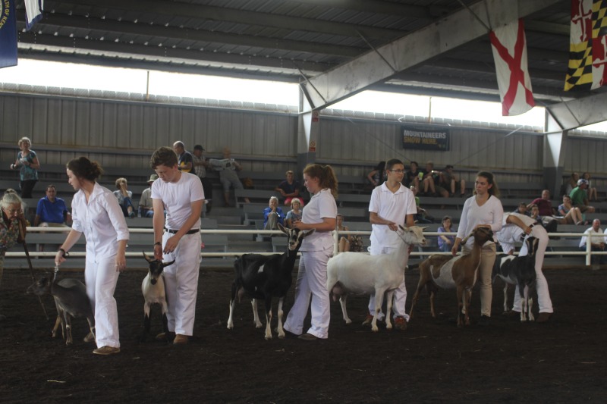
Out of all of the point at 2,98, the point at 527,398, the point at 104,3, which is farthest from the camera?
the point at 2,98

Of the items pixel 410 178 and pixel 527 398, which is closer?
pixel 527 398

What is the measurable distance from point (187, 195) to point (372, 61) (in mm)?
12679

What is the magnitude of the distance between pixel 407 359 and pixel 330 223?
1546mm

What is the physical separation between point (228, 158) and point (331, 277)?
517 inches

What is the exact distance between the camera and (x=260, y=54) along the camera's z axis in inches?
784

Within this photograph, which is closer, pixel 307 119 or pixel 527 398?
pixel 527 398

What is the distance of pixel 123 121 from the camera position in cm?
2023

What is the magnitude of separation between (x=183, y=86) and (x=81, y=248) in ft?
24.7

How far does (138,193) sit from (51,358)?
13401 mm

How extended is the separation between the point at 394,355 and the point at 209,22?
1250 centimetres

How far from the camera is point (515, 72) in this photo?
43.3 feet

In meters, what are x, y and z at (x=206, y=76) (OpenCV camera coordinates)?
(-2.96, -3.85, 21.20)

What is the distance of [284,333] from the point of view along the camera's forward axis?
7.34m

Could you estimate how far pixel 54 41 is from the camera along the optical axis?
1761cm

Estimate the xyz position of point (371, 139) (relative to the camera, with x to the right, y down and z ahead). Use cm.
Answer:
(233, -214, 2381)

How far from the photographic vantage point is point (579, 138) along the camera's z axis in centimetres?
2725

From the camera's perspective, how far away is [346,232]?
14.2 meters

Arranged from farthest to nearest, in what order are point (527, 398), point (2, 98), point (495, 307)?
point (2, 98), point (495, 307), point (527, 398)

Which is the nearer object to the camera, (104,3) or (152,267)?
(152,267)

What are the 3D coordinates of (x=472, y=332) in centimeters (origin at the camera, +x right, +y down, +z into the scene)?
(191, 148, 783)

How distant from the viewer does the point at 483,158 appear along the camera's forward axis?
84.4 feet

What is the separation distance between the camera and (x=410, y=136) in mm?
24281
